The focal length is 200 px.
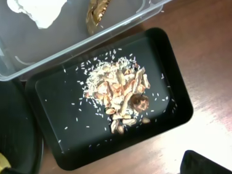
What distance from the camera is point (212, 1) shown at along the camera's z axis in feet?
1.420

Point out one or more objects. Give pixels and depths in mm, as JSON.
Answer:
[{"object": "gold-brown wrapper", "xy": [101, 2], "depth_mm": 355}]

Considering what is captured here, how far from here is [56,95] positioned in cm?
37.6

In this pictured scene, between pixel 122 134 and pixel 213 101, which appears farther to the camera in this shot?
pixel 213 101

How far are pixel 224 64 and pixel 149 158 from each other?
0.811 feet

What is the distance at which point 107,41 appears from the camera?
1.289 feet

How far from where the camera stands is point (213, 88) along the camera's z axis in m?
0.444

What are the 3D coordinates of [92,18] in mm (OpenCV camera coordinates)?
(-42, -123, 354)

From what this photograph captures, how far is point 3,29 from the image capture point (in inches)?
13.64

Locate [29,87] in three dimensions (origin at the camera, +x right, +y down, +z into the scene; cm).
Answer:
(-16.2, 0.0, 35.3)

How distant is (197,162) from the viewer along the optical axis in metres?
0.089

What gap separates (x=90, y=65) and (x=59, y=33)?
0.086 meters

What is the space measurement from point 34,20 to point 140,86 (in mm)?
233

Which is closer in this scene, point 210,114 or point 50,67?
point 50,67

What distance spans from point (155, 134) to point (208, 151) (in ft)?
0.453

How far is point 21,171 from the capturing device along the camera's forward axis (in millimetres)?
370

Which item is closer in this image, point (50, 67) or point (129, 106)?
point (50, 67)

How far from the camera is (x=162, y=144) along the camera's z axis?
0.429m
